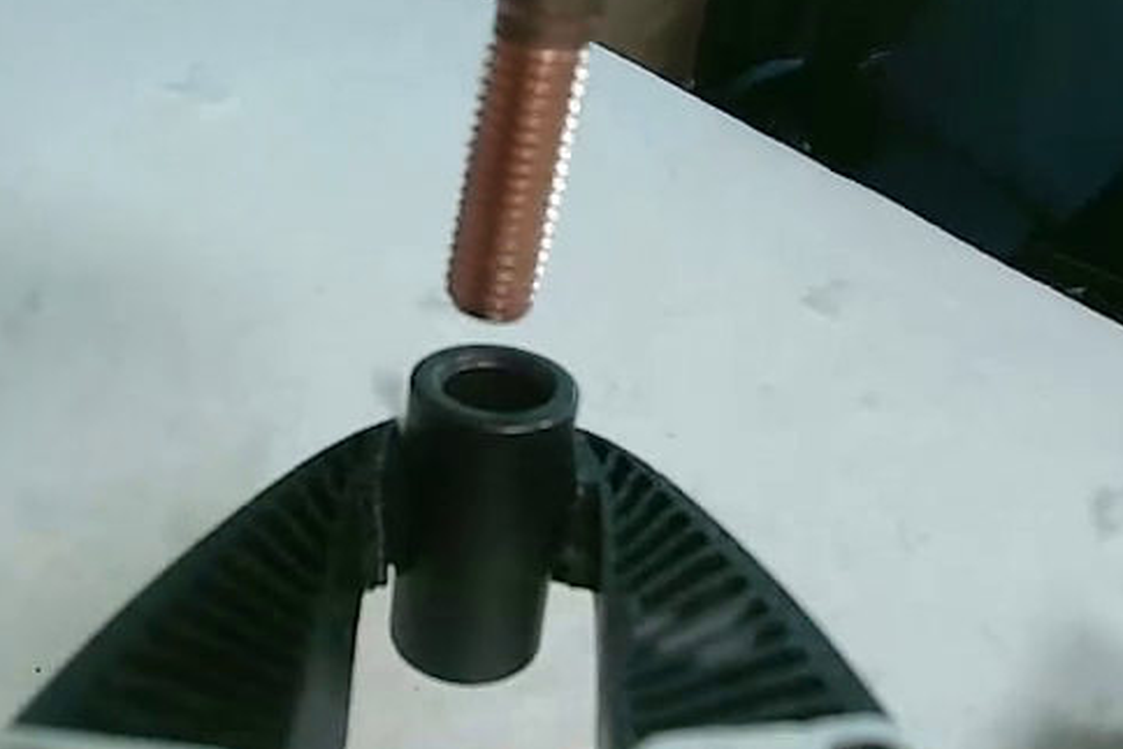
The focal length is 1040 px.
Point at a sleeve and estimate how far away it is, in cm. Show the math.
Pixel: (486, 527)
Endpoints: (481, 344), (481, 685)
Span in pixels = 685 - 344 = 341 px
True span ≈ 4.2 cm
Depth = focal length * true span / span in pixels = 1040 * 4.2 / 341 = 12.8 cm
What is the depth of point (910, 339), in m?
0.377
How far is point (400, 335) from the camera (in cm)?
31.3
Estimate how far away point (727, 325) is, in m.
0.356
